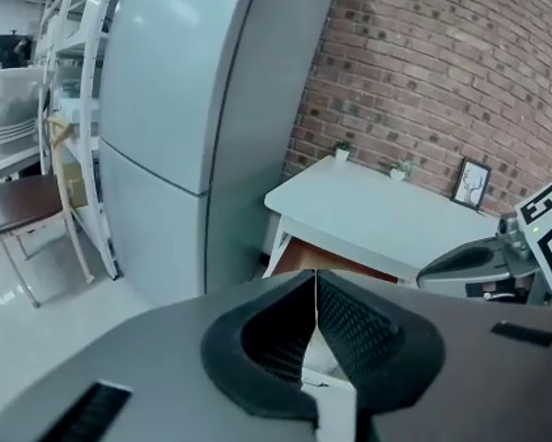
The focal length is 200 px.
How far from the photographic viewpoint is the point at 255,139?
0.547 metres

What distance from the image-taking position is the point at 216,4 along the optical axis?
0.224 meters

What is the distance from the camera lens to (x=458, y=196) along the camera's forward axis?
24.33 inches

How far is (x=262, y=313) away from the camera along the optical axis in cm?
7.7

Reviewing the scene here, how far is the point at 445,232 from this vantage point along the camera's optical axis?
1.315 ft

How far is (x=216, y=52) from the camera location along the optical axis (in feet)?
0.875

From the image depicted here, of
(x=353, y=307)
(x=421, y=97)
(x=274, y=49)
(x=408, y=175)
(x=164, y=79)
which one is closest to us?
(x=353, y=307)

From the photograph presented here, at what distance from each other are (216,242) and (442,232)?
61.8 cm

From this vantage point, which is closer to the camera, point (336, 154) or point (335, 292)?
point (335, 292)

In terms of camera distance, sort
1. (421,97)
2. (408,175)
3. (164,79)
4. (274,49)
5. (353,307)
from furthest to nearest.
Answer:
(408,175) → (421,97) → (274,49) → (164,79) → (353,307)

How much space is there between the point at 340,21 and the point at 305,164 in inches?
26.81

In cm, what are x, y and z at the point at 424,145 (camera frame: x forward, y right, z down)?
(63.5, 61.6, -29.6)

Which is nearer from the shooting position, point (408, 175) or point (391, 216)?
point (391, 216)

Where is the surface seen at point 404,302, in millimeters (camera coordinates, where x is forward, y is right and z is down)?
(69, 50, 36)

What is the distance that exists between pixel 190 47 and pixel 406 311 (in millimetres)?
469

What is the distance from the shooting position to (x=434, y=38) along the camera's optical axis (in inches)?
16.11

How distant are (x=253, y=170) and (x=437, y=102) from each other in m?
0.785

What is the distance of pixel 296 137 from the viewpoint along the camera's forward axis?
86.3 cm

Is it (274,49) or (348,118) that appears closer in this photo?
(274,49)

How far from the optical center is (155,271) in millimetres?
661

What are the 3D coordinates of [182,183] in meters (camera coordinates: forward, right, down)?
(0.416, -0.204, -0.074)

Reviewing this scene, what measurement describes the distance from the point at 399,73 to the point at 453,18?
37.0cm

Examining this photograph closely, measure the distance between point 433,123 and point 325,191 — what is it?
61.7 cm
